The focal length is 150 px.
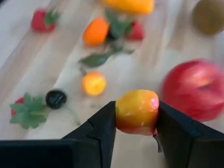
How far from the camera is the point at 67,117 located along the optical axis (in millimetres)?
196

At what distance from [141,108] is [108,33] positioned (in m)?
0.171

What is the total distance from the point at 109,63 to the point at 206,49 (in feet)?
0.610

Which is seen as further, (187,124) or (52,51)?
(52,51)

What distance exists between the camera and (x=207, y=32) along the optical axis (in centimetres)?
27.4

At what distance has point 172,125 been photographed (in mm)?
73

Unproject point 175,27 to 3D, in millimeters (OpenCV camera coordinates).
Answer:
(123, -108, 282)

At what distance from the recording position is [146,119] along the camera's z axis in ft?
0.285

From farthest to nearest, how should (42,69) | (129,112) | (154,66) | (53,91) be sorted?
1. (154,66)
2. (42,69)
3. (53,91)
4. (129,112)

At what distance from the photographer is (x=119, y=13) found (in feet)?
0.915

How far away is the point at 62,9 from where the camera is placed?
0.890 feet

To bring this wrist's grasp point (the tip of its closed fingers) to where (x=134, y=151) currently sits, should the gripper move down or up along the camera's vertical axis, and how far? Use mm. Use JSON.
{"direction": "down", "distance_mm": 66}

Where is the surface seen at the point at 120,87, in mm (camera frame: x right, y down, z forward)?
(12, 6, 219)

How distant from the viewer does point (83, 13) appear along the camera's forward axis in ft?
0.892

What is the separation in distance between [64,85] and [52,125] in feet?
0.178

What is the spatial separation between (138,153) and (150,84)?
9.8 cm

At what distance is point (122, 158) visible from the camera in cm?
18.1

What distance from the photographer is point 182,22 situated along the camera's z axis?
29.0 cm

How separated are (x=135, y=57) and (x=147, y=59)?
20 mm

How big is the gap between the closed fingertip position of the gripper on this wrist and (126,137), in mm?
97

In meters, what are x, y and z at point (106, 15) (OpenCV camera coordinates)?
(-0.008, -0.105, 0.232)

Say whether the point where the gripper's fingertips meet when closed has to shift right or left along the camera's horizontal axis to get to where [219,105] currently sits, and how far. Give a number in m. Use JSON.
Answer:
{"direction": "right", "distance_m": 0.095}

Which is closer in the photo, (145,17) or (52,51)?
(52,51)

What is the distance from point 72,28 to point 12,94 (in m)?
0.133

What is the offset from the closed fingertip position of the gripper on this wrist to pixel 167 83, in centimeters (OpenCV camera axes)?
(4.8, -1.9, 7.2)

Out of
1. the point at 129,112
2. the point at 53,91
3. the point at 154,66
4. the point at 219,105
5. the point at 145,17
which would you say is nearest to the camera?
the point at 129,112

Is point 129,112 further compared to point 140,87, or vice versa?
point 140,87
